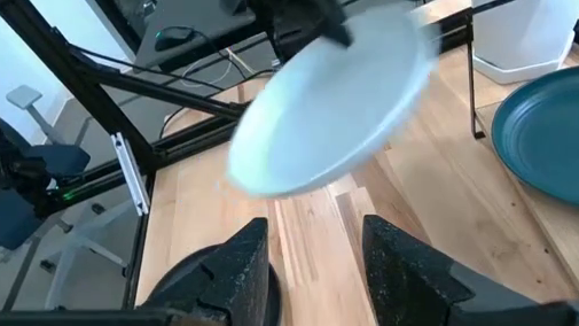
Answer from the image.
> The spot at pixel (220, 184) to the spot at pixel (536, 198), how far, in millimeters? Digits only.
446
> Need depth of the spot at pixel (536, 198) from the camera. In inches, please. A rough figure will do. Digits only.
15
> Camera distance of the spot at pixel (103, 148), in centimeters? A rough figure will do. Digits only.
271
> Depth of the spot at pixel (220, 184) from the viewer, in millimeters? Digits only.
633
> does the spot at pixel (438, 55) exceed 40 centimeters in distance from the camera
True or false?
true
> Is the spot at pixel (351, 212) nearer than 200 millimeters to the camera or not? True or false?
false
